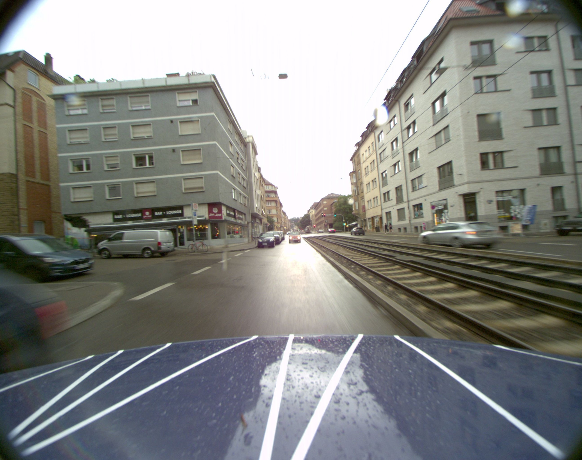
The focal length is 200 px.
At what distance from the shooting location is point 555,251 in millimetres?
9442

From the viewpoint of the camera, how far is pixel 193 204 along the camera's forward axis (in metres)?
16.9

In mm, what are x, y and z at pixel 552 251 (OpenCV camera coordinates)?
(11949, 864, 9382)

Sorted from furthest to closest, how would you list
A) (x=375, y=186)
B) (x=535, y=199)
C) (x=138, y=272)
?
1. (x=375, y=186)
2. (x=535, y=199)
3. (x=138, y=272)

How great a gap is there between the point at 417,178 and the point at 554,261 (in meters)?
21.7

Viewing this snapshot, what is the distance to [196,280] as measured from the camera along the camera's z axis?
736 centimetres

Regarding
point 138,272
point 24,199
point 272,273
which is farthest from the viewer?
point 24,199

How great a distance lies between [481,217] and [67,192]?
38537 mm

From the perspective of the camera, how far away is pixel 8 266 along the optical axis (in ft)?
24.2

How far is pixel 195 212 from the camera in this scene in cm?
1934

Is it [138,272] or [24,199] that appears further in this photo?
[24,199]

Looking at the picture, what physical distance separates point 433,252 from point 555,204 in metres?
19.4

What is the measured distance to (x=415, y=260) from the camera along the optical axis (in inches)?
361

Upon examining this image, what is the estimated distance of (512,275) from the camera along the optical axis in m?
6.07

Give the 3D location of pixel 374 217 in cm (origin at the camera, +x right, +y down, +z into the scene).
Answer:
(1704, -314, 4240)

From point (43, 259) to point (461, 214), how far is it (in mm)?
28333

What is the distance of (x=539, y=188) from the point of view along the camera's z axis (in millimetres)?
18451

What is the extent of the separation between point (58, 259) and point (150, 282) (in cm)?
385

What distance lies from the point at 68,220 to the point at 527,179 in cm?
4275

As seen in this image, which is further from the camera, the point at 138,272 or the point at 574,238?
the point at 574,238

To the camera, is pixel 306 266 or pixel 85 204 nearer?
pixel 306 266

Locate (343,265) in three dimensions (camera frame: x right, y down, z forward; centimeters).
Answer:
(234, 150, 925)

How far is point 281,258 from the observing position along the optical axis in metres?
12.5
